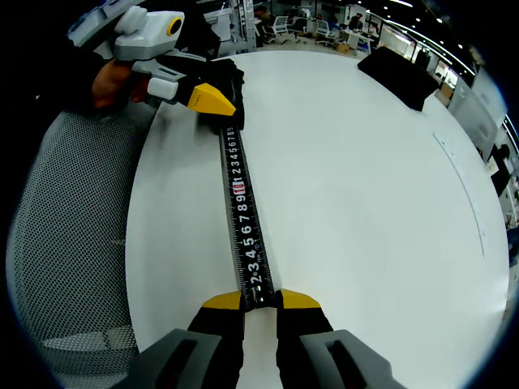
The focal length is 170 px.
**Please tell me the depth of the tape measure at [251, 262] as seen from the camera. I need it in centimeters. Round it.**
11 cm

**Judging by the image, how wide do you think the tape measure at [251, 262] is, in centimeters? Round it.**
2 cm

